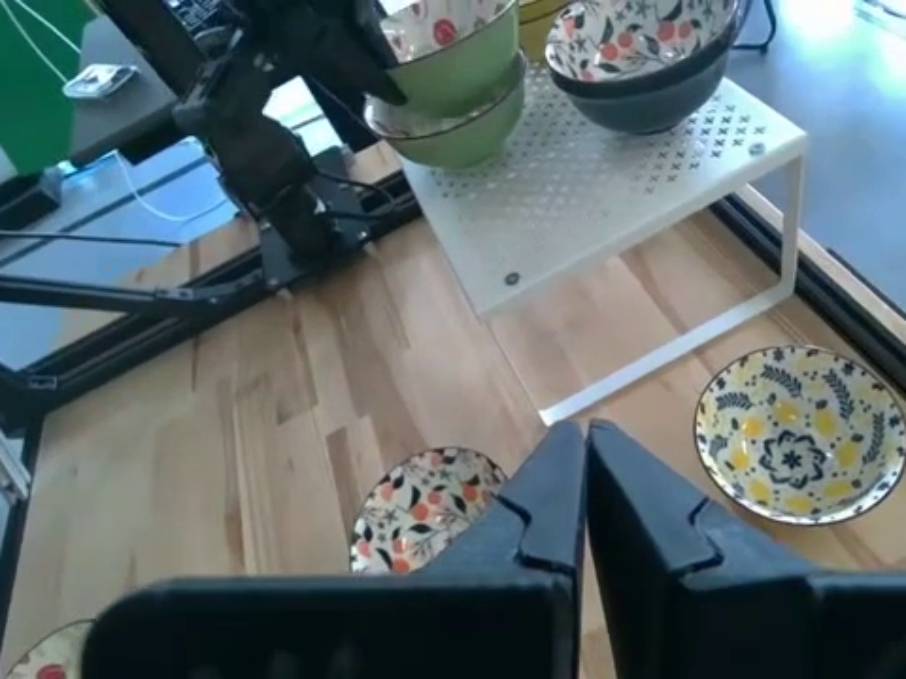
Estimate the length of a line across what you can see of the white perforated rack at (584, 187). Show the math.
True size ≈ 22.5 cm
Edge pixels: (465, 289), (780, 117)
Size in the image = sqrt((780 - 465)^2 + (289 - 117)^2) = 359 px
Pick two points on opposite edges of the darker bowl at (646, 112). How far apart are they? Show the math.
True size ≈ 7.8 cm
Edge pixels: (590, 118), (718, 86)
Size in the image = sqrt((718 - 590)^2 + (118 - 86)^2) = 132 px
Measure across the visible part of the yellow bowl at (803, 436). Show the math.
True size ≈ 11.1 cm
Edge pixels: (801, 347), (801, 523)
Size in the image = 523 - 347 = 176 px
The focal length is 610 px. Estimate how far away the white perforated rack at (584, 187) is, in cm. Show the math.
Distance = focal length * true size / size in the image = 610 * 22.5 / 359 = 38.2 cm
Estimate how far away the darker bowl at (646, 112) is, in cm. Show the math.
Distance = focal length * true size / size in the image = 610 * 7.8 / 132 = 36.0 cm
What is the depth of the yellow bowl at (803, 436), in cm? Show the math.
Distance = focal length * true size / size in the image = 610 * 11.1 / 176 = 38.5 cm
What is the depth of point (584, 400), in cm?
48.7
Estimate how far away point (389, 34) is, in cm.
42.3
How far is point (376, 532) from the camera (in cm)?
42.8
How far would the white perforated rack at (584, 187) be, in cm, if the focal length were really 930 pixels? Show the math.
Distance = focal length * true size / size in the image = 930 * 22.5 / 359 = 58.3 cm
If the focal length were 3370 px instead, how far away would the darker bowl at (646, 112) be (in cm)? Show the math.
Distance = focal length * true size / size in the image = 3370 * 7.8 / 132 = 199.1 cm
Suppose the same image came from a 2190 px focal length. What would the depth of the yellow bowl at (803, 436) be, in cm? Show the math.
Distance = focal length * true size / size in the image = 2190 * 11.1 / 176 = 138.1 cm
